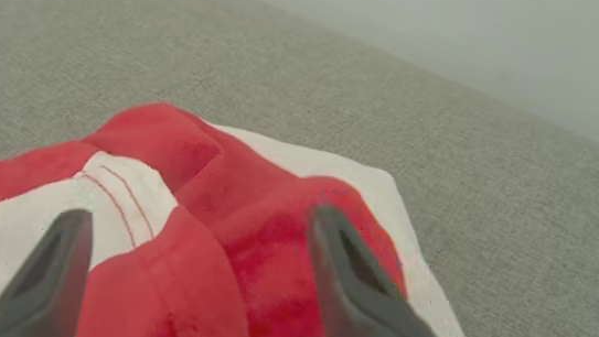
From the viewpoint of this photo, the spot at [21, 130] is 22.8cm away.
Seen from the camera, the spot at [288, 51] lies at a depth of 29.4cm.
The spot at [506, 130] and the spot at [214, 64] are 14.3cm apart.
Subtracting the depth of the spot at [214, 64] from that of the spot at [590, 90] gives 14.6cm.
